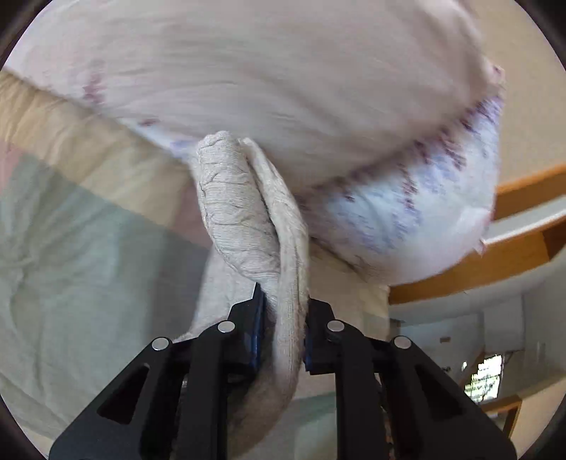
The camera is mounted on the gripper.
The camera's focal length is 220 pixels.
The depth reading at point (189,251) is 0.187 meters.
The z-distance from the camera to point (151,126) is 0.129 meters.
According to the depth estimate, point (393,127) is 0.134 meters from the camera.
